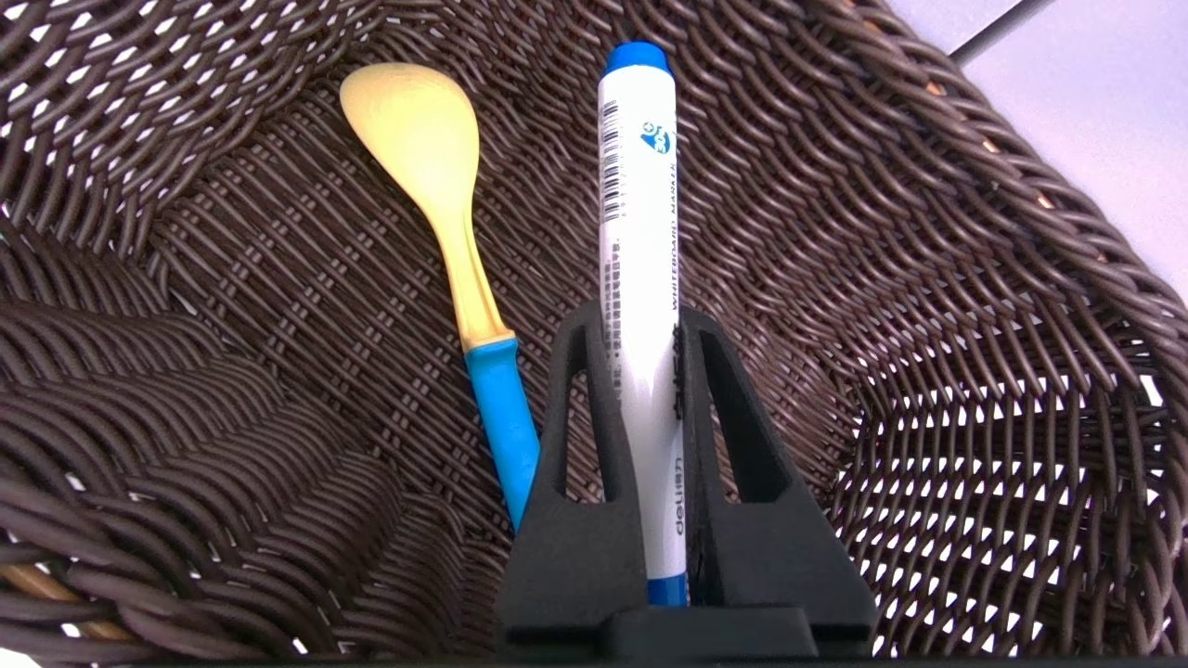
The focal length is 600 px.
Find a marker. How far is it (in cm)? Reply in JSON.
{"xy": [640, 306], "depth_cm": 16.5}
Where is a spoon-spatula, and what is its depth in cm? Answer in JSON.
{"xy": [445, 223], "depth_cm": 18.5}
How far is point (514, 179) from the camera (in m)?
0.217
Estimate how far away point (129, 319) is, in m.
0.150
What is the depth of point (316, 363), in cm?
18.3
